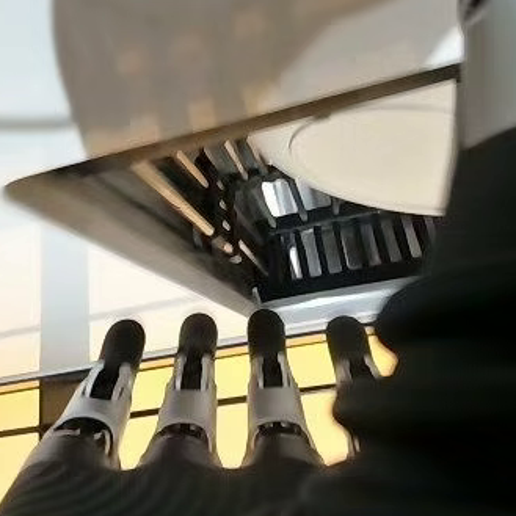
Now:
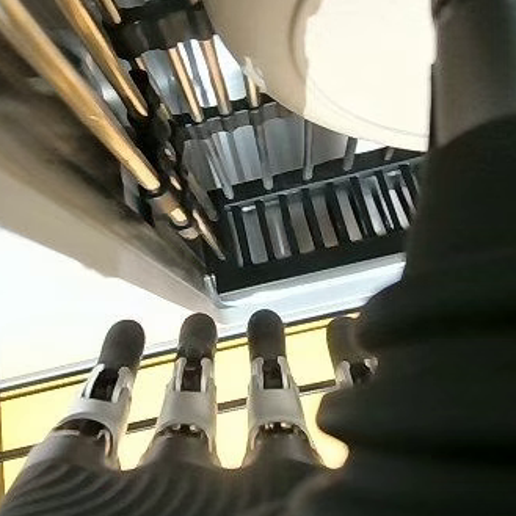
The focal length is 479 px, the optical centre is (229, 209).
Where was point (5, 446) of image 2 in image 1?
hidden
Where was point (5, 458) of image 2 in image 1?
hidden
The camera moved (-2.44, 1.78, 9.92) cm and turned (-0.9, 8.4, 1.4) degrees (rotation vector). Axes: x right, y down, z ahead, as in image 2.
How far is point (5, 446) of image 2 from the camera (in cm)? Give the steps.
Match in image 1: hidden, so can't triangulate
Depth by eye ≈ 48.0 cm
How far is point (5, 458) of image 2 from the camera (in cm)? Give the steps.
Match in image 1: hidden, so can't triangulate
Depth by eye ≈ 47.7 cm
